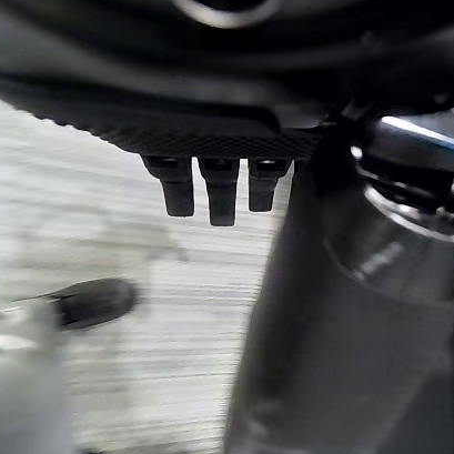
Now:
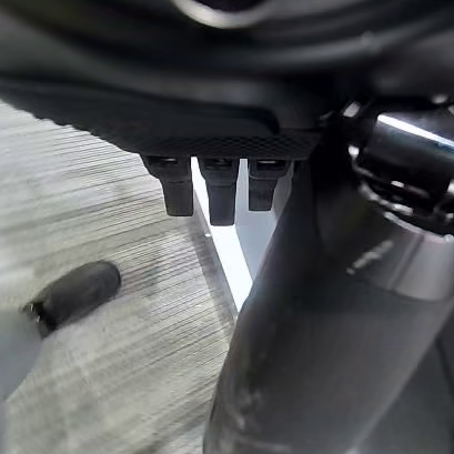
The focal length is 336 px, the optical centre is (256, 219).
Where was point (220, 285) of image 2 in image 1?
hidden
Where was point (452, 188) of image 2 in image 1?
on the gripper
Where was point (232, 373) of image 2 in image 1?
on the gripper
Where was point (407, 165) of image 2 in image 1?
on the gripper
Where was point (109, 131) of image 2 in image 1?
on the gripper
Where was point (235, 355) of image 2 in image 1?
on the gripper
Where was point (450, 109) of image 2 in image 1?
on the gripper
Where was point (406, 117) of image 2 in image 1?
on the gripper
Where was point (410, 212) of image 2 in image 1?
on the gripper
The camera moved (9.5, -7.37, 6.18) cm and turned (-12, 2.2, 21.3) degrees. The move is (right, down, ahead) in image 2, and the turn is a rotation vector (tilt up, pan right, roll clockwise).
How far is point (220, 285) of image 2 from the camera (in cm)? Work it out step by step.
In image 1: hidden, so can't triangulate
Estimated depth ≈ 64.3 cm
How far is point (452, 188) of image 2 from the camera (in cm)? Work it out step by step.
In image 1: it moves with the camera, so can't triangulate
Estimated depth ≈ 7.5 cm
